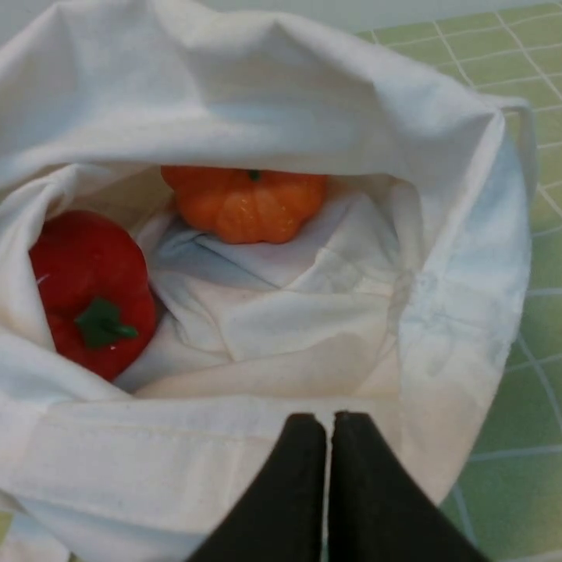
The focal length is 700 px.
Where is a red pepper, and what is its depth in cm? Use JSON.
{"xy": [92, 289], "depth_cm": 26.7}
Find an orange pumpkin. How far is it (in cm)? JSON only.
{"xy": [244, 204], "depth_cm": 28.1}
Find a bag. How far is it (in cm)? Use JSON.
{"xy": [466, 234], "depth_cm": 19.4}
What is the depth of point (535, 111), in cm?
42.8
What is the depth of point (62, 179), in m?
0.237
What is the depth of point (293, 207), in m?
0.283
